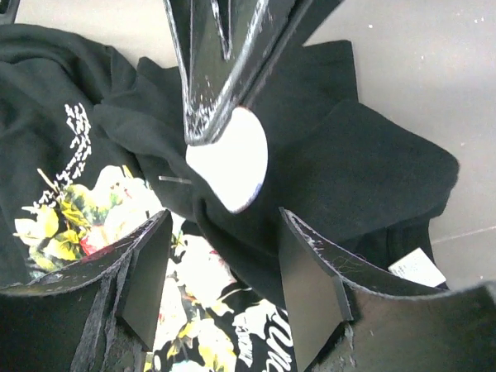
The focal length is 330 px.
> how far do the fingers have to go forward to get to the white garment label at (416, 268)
Approx. 14 millimeters
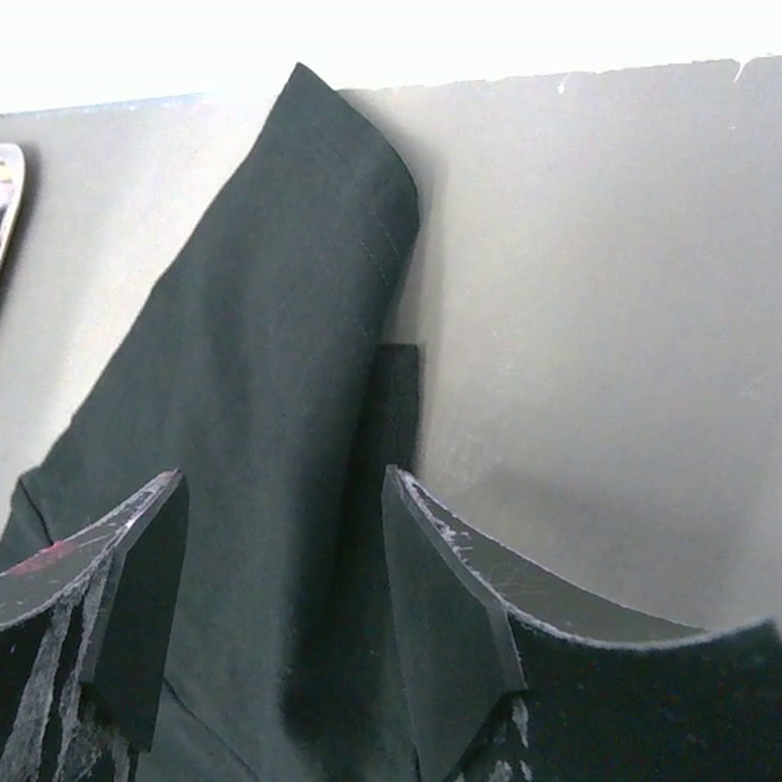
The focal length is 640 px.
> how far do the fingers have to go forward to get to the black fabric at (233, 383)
Approx. 60 millimeters
